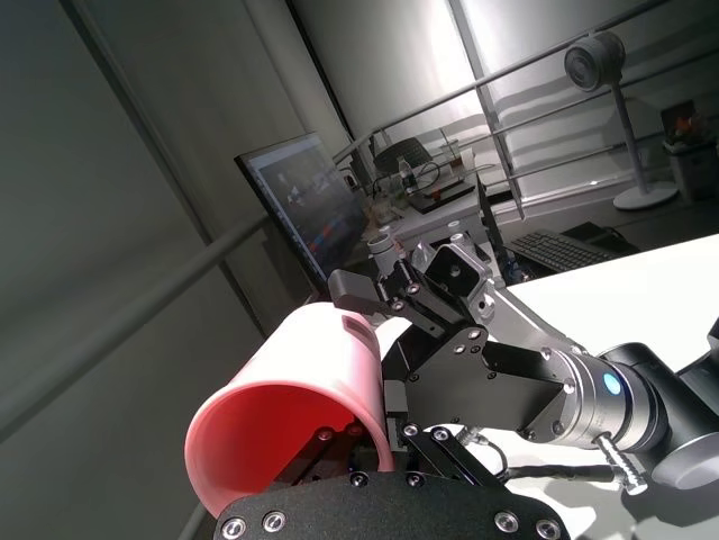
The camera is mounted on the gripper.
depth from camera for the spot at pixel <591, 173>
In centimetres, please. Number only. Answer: 289
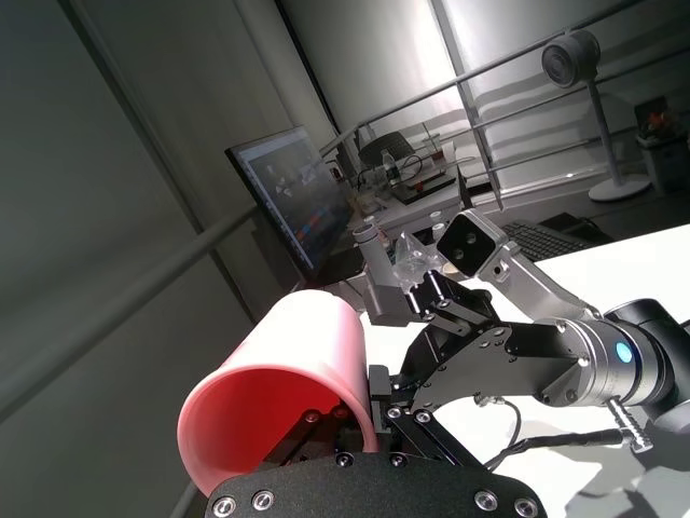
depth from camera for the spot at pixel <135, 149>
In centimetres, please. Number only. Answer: 123
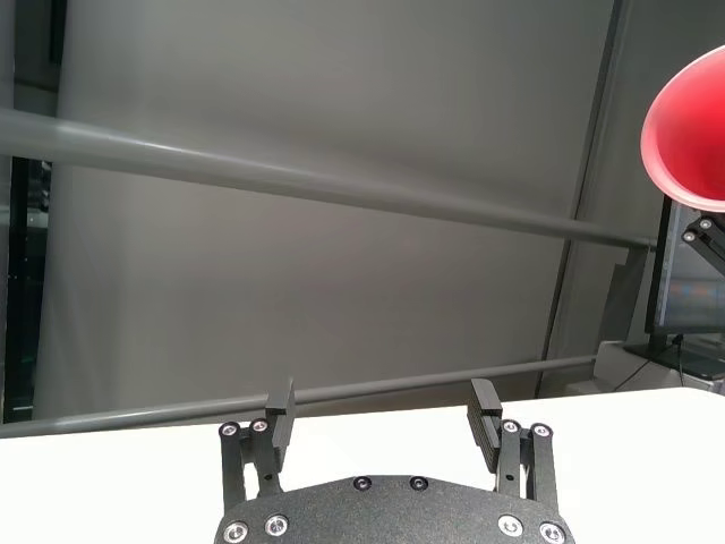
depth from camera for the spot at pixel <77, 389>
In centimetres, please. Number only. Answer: 72
